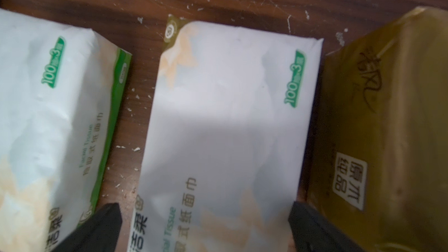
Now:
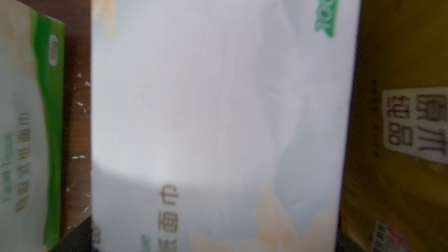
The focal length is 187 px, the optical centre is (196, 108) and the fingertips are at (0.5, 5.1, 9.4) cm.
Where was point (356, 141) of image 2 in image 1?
[319, 181]
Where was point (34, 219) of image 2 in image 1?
[89, 183]
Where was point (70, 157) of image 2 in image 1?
[115, 146]
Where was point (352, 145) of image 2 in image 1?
[316, 184]
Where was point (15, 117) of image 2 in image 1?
[96, 115]
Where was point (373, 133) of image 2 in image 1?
[328, 179]
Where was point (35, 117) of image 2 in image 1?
[104, 116]
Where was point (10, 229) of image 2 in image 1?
[78, 185]
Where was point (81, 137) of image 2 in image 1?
[124, 133]
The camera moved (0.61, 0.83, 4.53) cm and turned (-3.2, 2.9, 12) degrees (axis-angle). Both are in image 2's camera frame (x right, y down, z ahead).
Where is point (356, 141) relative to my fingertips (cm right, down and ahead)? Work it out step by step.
Match in image 1: (319, 181)
Lens distortion: small
With the camera's turn undone = (319, 181) rotated by (3.2, -2.9, -12) degrees = (315, 142)
Disparity in x = 315 - 356 = -41 px
Pixels from centre = 315 - 196 = 119 px
Depth = (focal length * move right - pixels from centre * move ahead) / disparity = (187 * 0.61 - 119 * 4.53) / (-41) = (114.07 - 539.07) / (-41) = -425 / (-41) = 10.4 cm
Right of the camera = (x - centre x) * depth / focal length = (356 - 196) * 10.4 / 187 = 8.9 cm
Down from the camera = (y - centre y) * depth / focal length = (141 - 108) * 10.4 / 187 = 1.8 cm
From the fingertips = (right, down, depth) - fingertips = (8.9, 1.8, 10.4) - (0.5, 5.1, 9.4) = (8.4, -3.3, 1.0) cm
Would the fingertips close on that exact spot? no
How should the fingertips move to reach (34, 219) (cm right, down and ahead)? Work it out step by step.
Match in image 1: (89, 183)
Lens distortion: small
With the camera's turn undone = (89, 183) rotated by (3.2, -2.9, -12) degrees = (96, 195)
Disparity in x = 96 - 34 = 62 px
Pixels from centre = 96 - 196 = -100 px
Depth = (focal length * move right - pixels from centre * move ahead) / disparity = (187 * 0.61 - (-100) * 4.53) / 62 = (114.07 - (-453)) / 62 = 567.07 / 62 = 9.1 cm
Right of the camera ≈ -8.0 cm
Down from the camera ≈ 5.1 cm
From the fingertips = (right, down, depth) - fingertips = (-8.0, 5.1, 9.1) - (0.5, 5.1, 9.4) = (-8.5, 0.0, -0.3) cm
Would the fingertips close on that exact spot? no
